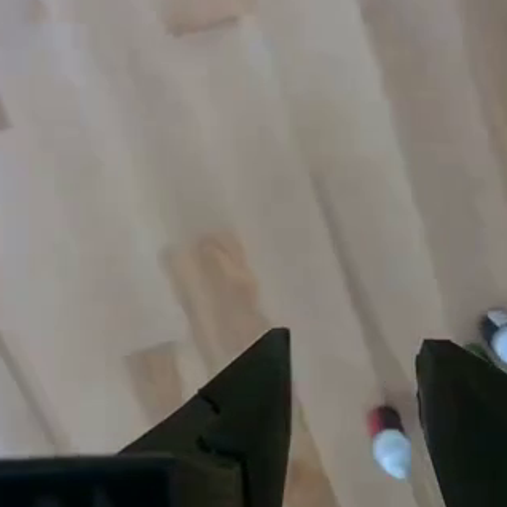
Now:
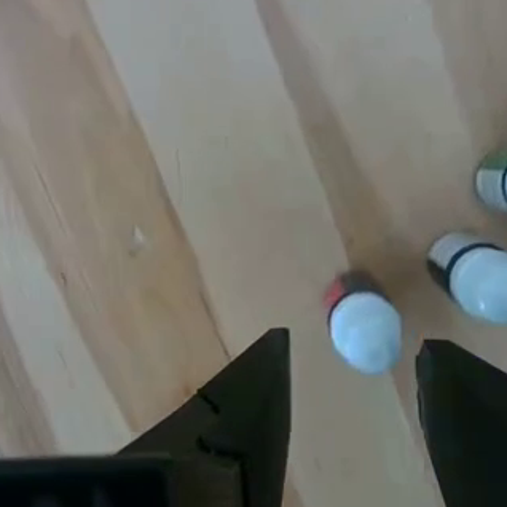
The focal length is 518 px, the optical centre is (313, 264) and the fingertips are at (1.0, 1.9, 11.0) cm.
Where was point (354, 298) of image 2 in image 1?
[388, 433]
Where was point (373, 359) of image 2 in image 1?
[397, 472]
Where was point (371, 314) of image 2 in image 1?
[396, 449]
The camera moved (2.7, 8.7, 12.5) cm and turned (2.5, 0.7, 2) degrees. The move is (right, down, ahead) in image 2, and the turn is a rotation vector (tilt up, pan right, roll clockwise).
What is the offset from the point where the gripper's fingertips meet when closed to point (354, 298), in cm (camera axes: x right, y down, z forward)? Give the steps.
Match in image 1: (388, 433)
Lens distortion: small
With the camera's turn undone = (388, 433) rotated by (-2.5, -0.7, -2) degrees = (389, 455)
Parallax in y = 455 − 298 = 157 px
Pixels from centre = 455 − 264 = 191 px
Depth = (focal length × move down − pixels from centre × move ahead) / parallax = (518 × 8.7 − 191 × 12.5) / 157 = (4506.6 − 2387.5) / 157 = 2119.1 / 157 = 13.5 cm
Right of the camera = (x − centre x) × depth / focal length = (354 − 313) × 13.5 / 518 = 1.1 cm
Down from the camera = (y − centre y) × depth / focal length = (298 − 264) × 13.5 / 518 = 0.9 cm
From the fingertips = (right, down, depth) − fingertips = (1.1, 0.9, 13.5) − (1.0, 1.9, 11.0) = (0.1, -1.0, 2.5) cm
Is that point where the fingertips would close? no
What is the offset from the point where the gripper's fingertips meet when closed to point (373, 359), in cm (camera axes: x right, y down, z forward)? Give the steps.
Match in image 1: (397, 472)
Lens distortion: small
With the camera's turn undone = (397, 472) rotated by (-2.5, -0.7, -2) degrees = (400, 495)
Parallax in y = 495 − 359 = 136 px
Pixels from centre = 495 − 264 = 231 px
Depth = (focal length × move down − pixels from centre × move ahead) / parallax = (518 × 8.7 − 231 × 12.5) / 136 = (4506.6 − 2887.5) / 136 = 1619.1 / 136 = 11.9 cm
Right of the camera = (x − centre x) × depth / focal length = (373 − 313) × 11.9 / 518 = 1.4 cm
Down from the camera = (y − centre y) × depth / focal length = (359 − 264) × 11.9 / 518 = 2.2 cm
From the fingertips = (right, down, depth) − fingertips = (1.4, 2.2, 11.9) − (1.0, 1.9, 11.0) = (0.4, 0.3, 0.9) cm
Is that point where the fingertips would close? maybe
